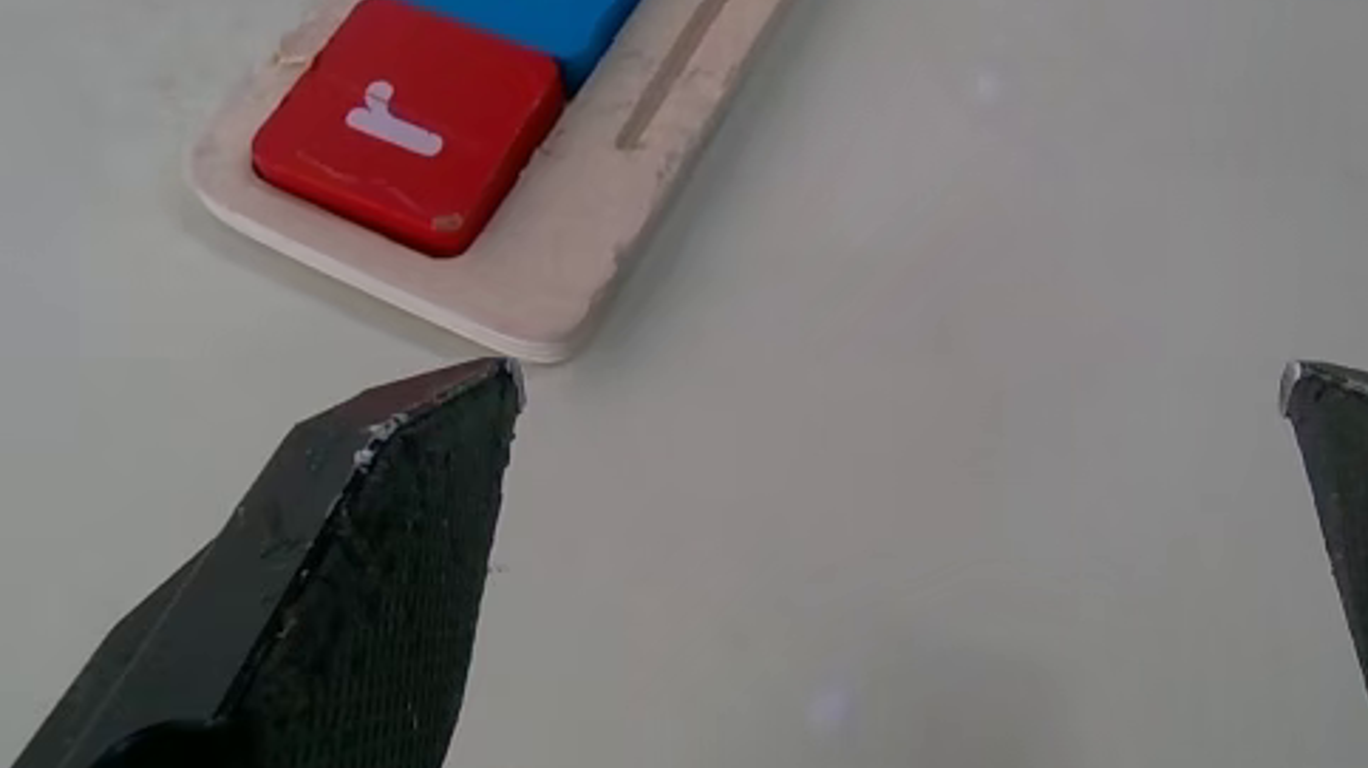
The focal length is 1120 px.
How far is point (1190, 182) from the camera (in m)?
0.169
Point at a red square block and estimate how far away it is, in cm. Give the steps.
Position in the image: (417, 114)
Endpoints: (305, 74), (520, 170)
Apparent size = sqrt((520 - 305)**2 + (170 - 74)**2) = 235 px
Physical size ~ 3.3 cm
Distance = focal length * physical size / apparent size = 1120 * 3.3 / 235 = 15.7 cm
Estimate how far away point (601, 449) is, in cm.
14.2
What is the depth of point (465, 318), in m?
0.144
